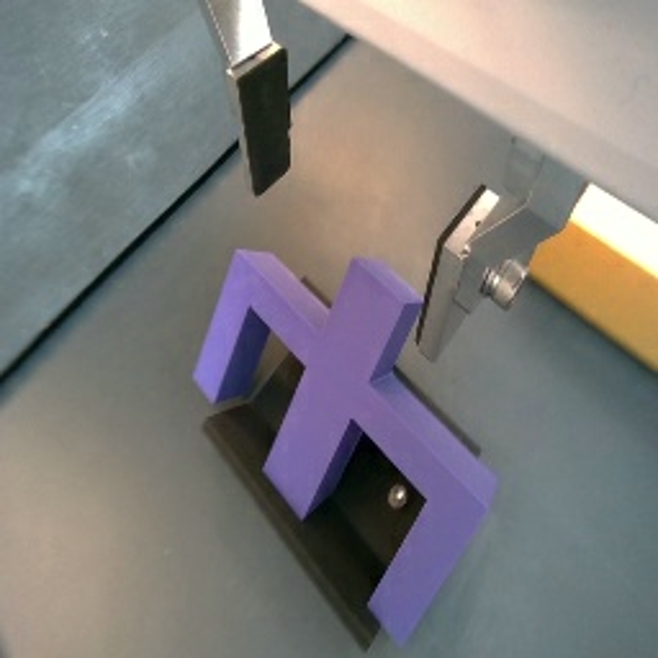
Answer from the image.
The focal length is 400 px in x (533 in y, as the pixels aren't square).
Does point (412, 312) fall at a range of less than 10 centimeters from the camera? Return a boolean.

False

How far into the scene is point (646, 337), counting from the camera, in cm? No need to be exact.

24 centimeters.

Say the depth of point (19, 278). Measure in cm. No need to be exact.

28 centimeters.

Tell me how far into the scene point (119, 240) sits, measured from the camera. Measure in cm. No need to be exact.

31 centimeters.

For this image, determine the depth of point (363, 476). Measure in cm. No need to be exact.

24 centimeters.

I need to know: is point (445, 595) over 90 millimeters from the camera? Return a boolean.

True

